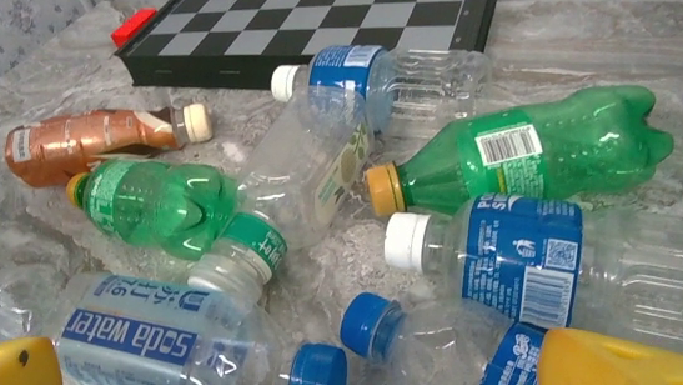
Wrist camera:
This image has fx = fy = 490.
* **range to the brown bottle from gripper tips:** 0.344 meters
